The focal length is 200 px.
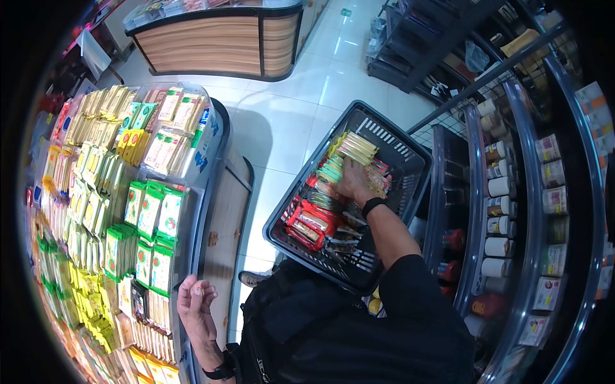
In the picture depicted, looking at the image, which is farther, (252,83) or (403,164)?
(252,83)

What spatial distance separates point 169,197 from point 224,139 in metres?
0.266

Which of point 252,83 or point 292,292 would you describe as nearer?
point 292,292

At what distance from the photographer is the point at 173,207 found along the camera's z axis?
398mm

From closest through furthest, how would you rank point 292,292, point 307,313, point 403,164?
point 307,313
point 292,292
point 403,164

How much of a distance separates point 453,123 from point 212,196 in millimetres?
968

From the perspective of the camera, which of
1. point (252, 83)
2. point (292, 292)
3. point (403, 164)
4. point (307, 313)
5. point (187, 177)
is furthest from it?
point (252, 83)

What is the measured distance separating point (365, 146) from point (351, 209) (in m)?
0.219

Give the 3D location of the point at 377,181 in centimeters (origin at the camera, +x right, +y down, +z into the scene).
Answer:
(20.2, -6.2, 70.0)

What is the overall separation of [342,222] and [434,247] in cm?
33.7

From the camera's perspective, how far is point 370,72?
5.182 ft

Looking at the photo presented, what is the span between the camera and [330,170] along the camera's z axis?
609 mm

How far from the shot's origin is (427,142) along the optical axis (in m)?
0.880

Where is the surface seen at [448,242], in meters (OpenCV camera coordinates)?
(0.439, 0.153, 0.573)

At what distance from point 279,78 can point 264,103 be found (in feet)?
0.821

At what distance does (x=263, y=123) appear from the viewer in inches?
51.69

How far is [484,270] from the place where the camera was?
0.371 m

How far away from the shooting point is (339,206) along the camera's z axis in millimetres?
633

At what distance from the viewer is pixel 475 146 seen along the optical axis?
46.3 centimetres

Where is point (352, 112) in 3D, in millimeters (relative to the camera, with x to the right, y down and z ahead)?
(92, -258, 549)

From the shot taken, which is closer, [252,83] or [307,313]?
[307,313]

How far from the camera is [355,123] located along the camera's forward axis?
61.7cm

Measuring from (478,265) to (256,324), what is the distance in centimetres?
55.0
